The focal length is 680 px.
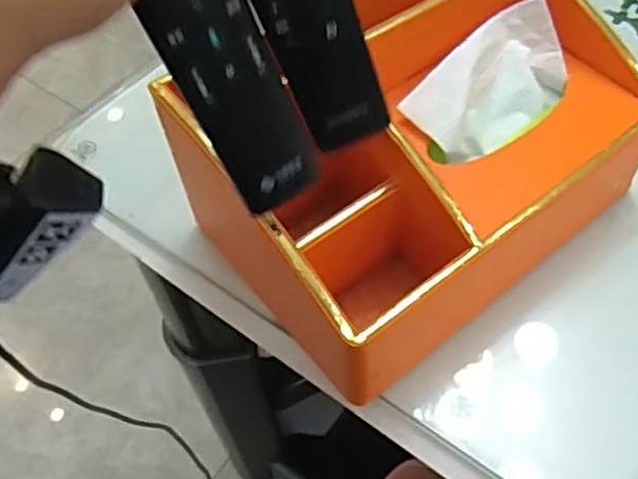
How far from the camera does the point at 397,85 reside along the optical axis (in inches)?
17.33

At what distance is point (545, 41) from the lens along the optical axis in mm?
439

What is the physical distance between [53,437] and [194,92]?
1.042 m

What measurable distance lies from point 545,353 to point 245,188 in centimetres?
44.2

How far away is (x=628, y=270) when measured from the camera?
23.85 inches

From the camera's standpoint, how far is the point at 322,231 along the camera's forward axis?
385 mm

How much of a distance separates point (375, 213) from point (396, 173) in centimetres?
3.0

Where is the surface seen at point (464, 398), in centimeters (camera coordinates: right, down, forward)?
(14.3, 15.3, 65.9)

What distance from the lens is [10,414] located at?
117.7 cm

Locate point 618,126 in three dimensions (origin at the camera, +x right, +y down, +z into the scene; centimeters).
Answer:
(18.9, -7.1, 40.7)

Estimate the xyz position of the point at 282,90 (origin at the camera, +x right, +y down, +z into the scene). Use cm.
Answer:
(-1.4, -6.3, 28.5)

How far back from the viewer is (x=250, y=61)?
0.270m

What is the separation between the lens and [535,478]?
2.075 ft

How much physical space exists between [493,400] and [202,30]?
504 mm

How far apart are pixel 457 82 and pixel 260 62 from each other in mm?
184

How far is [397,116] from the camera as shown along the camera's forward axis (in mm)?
423

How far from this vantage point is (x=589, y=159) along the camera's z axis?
398mm
